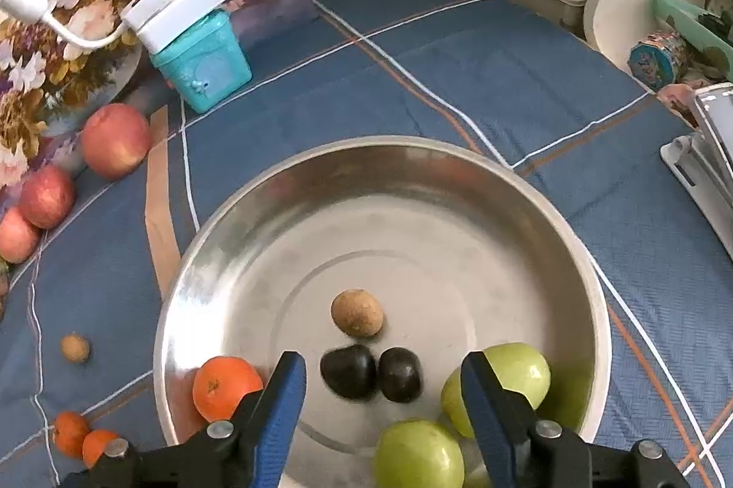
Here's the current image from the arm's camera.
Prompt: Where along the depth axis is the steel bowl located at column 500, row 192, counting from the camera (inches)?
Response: About 7.6 in

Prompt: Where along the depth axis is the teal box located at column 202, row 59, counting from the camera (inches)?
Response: About 10.9 in

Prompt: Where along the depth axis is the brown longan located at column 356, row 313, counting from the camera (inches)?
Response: About 7.3 in

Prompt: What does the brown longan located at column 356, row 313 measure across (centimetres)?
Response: About 3.0 cm

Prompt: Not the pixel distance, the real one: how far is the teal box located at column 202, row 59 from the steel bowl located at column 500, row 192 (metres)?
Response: About 0.298 m

